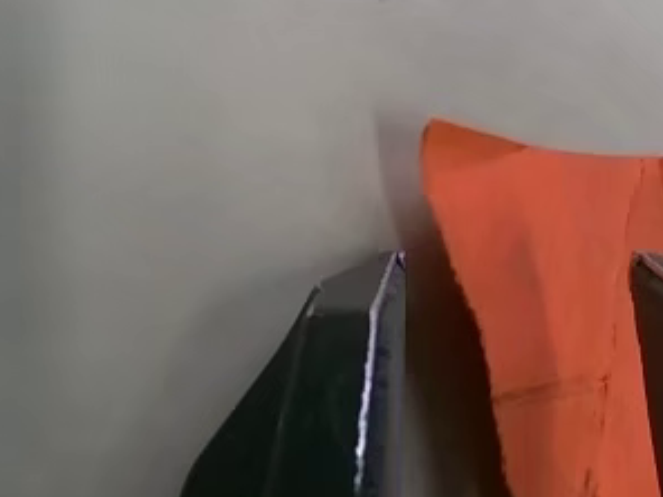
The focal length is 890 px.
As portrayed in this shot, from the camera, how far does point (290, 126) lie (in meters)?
0.108

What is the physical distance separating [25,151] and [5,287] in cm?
1.4

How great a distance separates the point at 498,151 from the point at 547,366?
0.035 metres

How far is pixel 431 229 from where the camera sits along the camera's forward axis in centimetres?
11.6

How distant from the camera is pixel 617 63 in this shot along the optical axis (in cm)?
16.8

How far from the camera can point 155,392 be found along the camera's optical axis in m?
0.087

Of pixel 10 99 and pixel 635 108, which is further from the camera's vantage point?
pixel 635 108

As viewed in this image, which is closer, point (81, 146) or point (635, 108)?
point (81, 146)

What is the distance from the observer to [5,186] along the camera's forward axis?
85 mm

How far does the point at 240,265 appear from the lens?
0.097m

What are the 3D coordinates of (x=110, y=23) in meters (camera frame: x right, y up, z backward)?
(-0.023, 0.024, -0.097)

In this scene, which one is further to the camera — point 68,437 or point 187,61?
point 187,61

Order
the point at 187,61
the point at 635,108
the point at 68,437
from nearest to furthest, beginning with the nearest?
the point at 68,437 < the point at 187,61 < the point at 635,108

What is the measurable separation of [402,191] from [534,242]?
0.020 m

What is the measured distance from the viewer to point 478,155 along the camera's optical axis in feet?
0.412

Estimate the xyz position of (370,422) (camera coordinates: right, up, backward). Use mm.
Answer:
(3, -13, -68)

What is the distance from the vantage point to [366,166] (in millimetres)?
114

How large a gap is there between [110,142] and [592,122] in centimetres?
9.4

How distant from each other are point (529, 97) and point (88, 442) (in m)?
0.092

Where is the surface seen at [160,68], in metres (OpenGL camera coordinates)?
(-0.019, 0.020, -0.100)

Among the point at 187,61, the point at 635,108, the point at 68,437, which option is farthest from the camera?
the point at 635,108

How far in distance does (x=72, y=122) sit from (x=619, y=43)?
0.120m

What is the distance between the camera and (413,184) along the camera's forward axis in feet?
0.388
